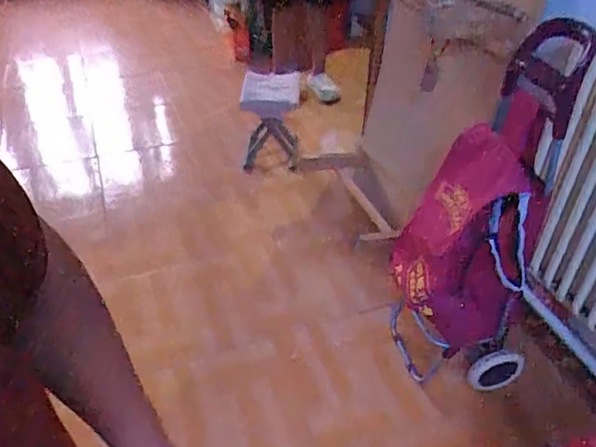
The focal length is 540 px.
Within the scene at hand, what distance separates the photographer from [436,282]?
124.5cm

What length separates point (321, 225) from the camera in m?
1.671

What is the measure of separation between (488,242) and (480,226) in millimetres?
37

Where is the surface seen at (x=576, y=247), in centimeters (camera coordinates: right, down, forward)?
(62.7, 5.5, 120.7)

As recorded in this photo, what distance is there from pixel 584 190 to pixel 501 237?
25.2cm

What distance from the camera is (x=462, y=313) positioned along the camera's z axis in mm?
1259

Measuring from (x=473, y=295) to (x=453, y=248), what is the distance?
0.130m

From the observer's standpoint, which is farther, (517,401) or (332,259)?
(332,259)

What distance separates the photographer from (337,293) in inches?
60.31

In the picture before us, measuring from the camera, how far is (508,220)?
1.060 metres

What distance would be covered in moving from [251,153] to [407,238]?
2.620 feet

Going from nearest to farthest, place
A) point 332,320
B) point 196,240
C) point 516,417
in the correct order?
point 516,417 → point 332,320 → point 196,240

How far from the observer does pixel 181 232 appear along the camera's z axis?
176.4 centimetres

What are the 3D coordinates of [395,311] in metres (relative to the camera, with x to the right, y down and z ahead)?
(0.254, 0.230, 1.397)

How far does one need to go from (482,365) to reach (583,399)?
0.229 m

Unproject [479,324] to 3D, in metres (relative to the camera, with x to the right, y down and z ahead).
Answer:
(0.427, 0.239, 1.262)

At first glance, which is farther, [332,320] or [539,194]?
[332,320]

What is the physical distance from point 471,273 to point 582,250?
25.5 cm

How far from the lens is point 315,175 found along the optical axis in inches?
68.44

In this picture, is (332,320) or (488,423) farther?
(332,320)

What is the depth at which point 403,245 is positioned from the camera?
132.4 centimetres

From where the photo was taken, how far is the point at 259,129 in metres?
1.837

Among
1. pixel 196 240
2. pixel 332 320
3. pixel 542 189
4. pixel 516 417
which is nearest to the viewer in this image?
pixel 542 189
